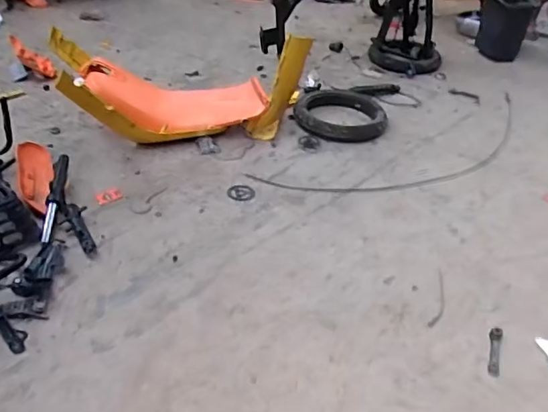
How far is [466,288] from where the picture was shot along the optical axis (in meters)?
1.320

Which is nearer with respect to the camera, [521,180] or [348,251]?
[348,251]

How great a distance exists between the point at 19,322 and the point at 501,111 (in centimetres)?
195.7

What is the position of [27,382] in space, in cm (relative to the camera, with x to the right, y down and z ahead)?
(-48.1, 34.4, 101.0)

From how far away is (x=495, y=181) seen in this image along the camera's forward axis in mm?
1781

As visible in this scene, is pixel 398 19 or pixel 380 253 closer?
pixel 380 253

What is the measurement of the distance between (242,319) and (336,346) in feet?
0.720

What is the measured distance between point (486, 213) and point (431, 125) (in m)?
0.561

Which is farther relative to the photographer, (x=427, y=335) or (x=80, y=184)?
(x=80, y=184)

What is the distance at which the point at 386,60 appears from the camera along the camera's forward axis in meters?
2.474

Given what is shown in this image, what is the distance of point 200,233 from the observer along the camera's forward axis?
1431 mm

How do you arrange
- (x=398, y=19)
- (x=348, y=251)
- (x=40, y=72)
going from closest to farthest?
1. (x=348, y=251)
2. (x=40, y=72)
3. (x=398, y=19)

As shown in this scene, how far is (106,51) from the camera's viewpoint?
2575mm

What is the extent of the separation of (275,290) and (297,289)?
66mm

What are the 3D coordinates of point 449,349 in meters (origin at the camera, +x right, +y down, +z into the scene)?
(0.396, 0.322, 1.164)

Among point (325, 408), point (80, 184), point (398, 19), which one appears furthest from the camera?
point (398, 19)

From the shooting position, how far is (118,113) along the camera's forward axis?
1661 millimetres

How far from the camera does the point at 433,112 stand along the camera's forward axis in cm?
215.4

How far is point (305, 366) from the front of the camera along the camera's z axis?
1096mm

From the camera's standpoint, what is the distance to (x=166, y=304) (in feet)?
3.964

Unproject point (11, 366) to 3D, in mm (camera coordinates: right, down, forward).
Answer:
(-522, 319, 1029)

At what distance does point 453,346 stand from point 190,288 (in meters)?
0.629

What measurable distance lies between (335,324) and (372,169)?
739 millimetres
